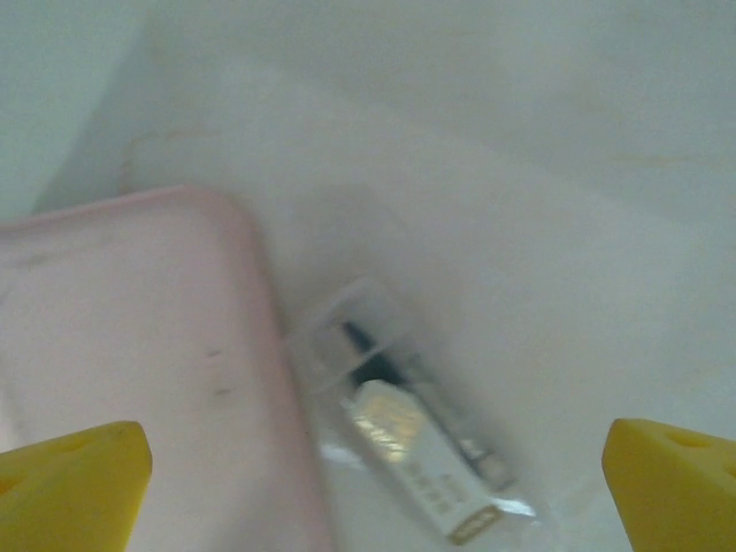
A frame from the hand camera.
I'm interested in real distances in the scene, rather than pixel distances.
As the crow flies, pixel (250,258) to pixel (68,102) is 8.0 cm.
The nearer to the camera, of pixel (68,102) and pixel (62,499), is pixel (62,499).
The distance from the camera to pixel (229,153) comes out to 15.9 cm.
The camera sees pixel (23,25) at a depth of 14.9 cm.
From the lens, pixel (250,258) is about 16.4 cm away.
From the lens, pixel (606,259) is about 17.4 cm away.
